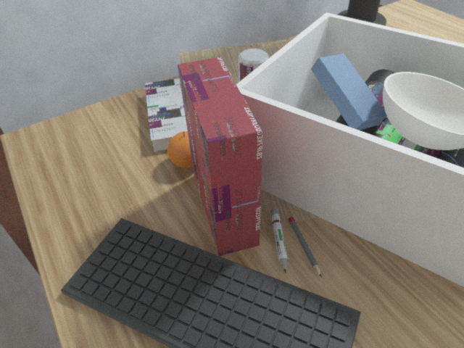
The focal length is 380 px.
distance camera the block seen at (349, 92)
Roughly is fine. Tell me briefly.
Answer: It's roughly 549 mm from the lens.
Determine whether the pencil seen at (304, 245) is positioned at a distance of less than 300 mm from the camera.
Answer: No.
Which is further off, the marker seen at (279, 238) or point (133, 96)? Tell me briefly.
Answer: The farther one is point (133, 96).
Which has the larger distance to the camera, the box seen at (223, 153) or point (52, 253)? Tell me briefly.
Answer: Looks like point (52, 253).
